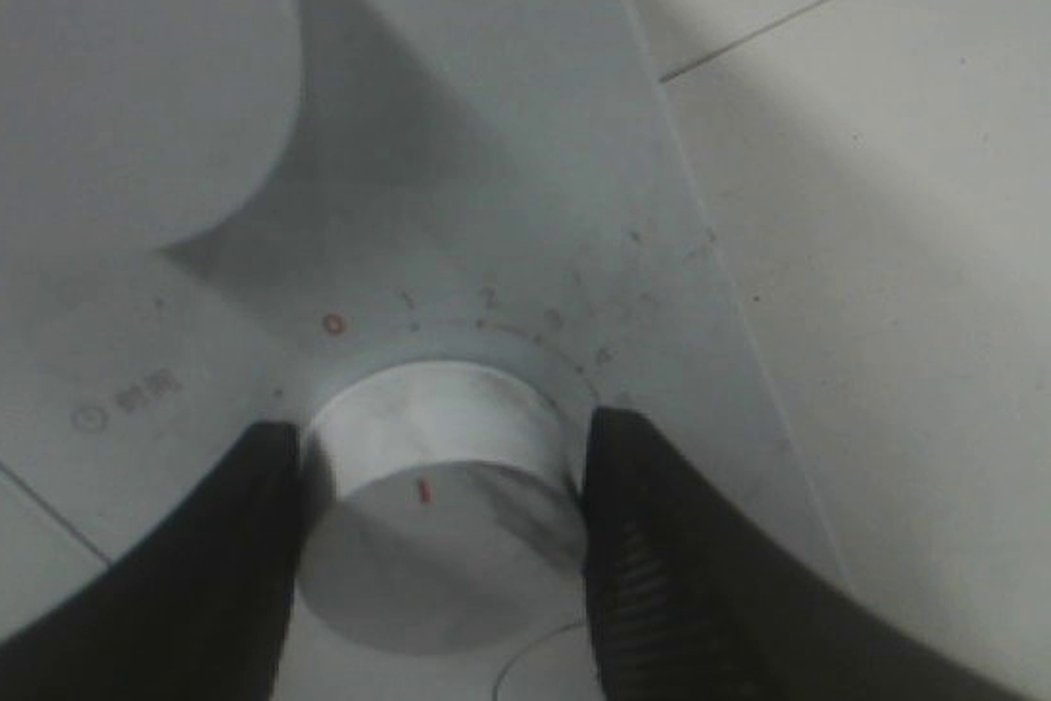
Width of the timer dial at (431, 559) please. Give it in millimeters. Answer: 31 mm, roughly.
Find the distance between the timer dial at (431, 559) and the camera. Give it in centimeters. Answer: The camera is 11.3 cm from the timer dial at (431, 559).
